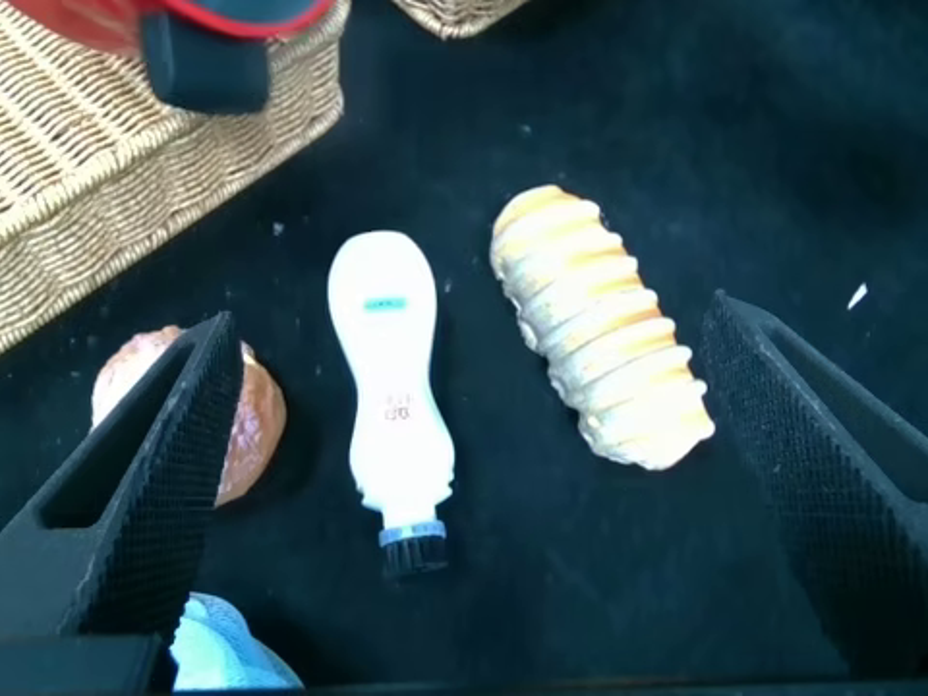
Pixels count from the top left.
**what depth is the long striped bread roll near (594,325) at
In centimetres, please. Just the number.**
27.8

**Quick question, how long is the long striped bread roll near (594,325), in centimetres? Just the number.**
14.3

**To grasp the long striped bread roll near (594,325), what opening width is needed, in centimetres? Just the number.**
5.8

